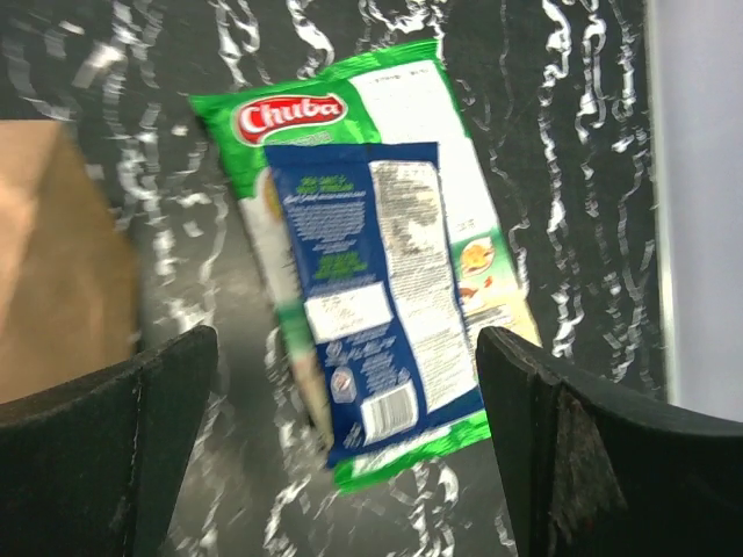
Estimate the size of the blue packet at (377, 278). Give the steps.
Actual size ≈ 19.1 cm
Endpoints: (350, 145), (409, 437)
Apparent size = √((409 - 350)² + (437 - 145)²) = 298 px
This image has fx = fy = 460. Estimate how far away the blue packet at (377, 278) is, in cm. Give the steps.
Distance from the camera = focal length × actual size / apparent size = 460 × 19.1 / 298 = 29.5 cm
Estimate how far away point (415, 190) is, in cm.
31.4
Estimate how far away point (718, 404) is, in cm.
40.2
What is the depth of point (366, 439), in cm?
26.6
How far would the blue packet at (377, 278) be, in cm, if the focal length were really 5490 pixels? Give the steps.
Distance from the camera = focal length × actual size / apparent size = 5490 × 19.1 / 298 = 351.9 cm
